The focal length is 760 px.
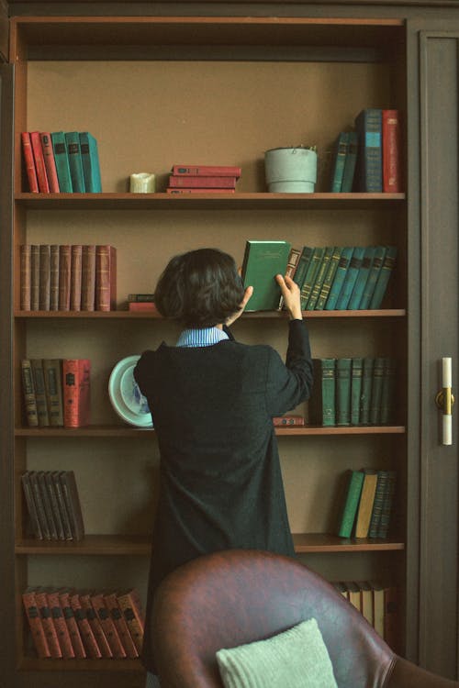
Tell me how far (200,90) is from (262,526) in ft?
5.84

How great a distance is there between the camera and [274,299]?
266 centimetres

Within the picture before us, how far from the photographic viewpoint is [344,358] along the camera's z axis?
9.66 ft

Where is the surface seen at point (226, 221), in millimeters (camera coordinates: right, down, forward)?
(-13, -482, 3004)

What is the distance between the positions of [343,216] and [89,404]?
1241mm

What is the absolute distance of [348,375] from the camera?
2807 millimetres

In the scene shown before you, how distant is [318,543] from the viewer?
2816 mm

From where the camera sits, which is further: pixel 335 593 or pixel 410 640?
pixel 410 640

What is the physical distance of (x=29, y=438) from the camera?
297 centimetres

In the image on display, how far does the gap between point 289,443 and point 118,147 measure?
4.40 feet

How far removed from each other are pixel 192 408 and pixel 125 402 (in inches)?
35.9

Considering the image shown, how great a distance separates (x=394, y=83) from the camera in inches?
116

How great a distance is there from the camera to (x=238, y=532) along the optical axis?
1.99 m

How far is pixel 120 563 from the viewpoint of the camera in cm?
299

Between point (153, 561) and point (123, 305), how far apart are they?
120 centimetres

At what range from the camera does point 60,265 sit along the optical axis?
2.79m

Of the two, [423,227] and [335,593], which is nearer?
[335,593]

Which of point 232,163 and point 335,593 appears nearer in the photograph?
point 335,593

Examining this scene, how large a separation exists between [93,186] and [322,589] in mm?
1658

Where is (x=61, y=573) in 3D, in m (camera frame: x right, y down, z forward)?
(-0.65, 0.89, 2.97)

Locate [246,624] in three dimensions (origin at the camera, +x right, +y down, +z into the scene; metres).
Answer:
(0.04, 0.62, 1.69)
